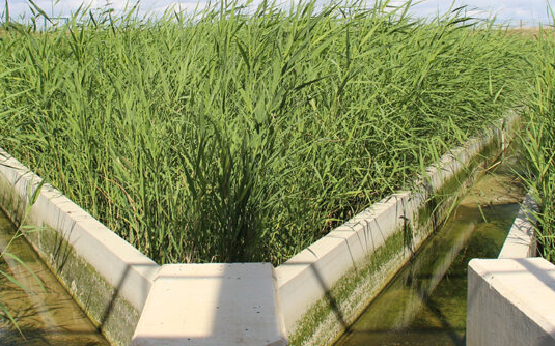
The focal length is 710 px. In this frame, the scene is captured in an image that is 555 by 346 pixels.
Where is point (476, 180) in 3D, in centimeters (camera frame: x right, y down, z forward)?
(166, 6, 612)

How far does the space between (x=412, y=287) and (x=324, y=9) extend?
174cm

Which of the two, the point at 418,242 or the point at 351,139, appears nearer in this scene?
the point at 351,139

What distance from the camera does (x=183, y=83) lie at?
3652mm

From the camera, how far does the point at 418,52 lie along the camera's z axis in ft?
15.6

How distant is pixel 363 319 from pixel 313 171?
76cm

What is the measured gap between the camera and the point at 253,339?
207 centimetres

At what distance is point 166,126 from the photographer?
3.39m

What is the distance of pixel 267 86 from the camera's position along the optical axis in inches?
138

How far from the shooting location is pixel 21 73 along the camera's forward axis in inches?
192

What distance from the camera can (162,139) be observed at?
3.31 metres

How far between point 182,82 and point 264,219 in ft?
3.05

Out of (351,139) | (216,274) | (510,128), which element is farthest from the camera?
(510,128)

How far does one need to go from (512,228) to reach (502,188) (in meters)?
3.27

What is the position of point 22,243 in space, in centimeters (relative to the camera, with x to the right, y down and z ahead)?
(-164, 46, 455)

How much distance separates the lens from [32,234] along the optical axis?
4.37 metres

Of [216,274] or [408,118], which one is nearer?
[216,274]

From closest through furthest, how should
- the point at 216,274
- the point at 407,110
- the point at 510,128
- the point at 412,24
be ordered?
the point at 216,274 < the point at 407,110 < the point at 412,24 < the point at 510,128

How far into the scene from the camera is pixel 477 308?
2617 millimetres

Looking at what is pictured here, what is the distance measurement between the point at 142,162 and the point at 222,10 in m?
1.70

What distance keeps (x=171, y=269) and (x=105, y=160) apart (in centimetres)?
147

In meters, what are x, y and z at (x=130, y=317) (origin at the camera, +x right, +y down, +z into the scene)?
(-0.60, 0.59, 2.94)

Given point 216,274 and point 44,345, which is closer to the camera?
point 216,274
